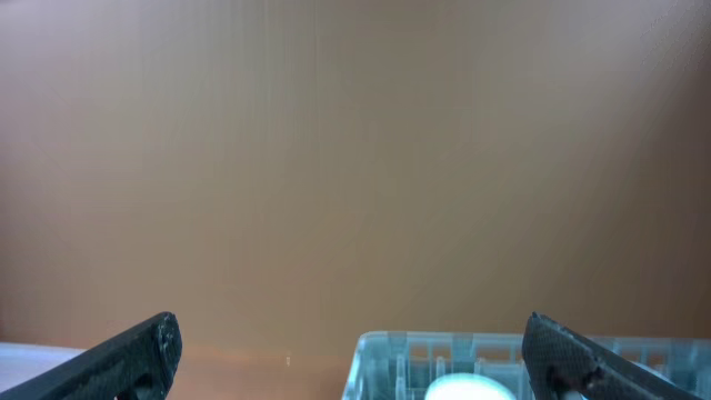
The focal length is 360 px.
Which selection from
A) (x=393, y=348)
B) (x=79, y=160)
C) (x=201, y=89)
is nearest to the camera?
(x=393, y=348)

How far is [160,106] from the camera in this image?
2.303 ft

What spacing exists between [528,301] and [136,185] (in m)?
0.774

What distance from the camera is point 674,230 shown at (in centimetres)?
55.5

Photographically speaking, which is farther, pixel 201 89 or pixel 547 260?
pixel 201 89

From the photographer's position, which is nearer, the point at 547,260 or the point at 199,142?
the point at 547,260

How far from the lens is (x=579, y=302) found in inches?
23.31

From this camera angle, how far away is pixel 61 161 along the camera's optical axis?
2.487 ft

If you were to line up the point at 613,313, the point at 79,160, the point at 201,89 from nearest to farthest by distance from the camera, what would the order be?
the point at 613,313
the point at 201,89
the point at 79,160

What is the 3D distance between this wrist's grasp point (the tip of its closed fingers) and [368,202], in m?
0.549

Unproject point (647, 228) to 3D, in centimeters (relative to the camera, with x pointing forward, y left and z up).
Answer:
(56.2, -46.5, -4.6)

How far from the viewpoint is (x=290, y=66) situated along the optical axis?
64.5 centimetres

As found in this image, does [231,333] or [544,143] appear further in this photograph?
[231,333]

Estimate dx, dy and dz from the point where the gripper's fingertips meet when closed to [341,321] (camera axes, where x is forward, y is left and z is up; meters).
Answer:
(0.576, 0.019, -0.194)

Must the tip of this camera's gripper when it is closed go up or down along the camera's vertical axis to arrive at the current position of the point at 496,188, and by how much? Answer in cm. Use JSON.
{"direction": "up", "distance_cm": 5.2}

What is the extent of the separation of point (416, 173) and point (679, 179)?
1.305 feet

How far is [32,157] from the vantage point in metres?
0.772

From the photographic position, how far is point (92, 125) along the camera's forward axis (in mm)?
736

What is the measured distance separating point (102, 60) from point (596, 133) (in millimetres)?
915

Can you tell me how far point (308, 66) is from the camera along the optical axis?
0.639m

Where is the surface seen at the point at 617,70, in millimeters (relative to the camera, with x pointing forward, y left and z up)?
(544, -404, 195)

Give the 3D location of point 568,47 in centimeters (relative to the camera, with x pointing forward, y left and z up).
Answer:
(55.4, -33.6, 23.5)

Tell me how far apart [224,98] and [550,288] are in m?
0.667

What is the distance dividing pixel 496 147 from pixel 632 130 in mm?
201

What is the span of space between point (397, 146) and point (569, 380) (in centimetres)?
56.1

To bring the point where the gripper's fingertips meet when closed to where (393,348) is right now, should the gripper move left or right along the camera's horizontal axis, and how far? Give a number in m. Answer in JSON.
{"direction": "right", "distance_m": 0.062}

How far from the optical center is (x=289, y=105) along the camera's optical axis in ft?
2.139
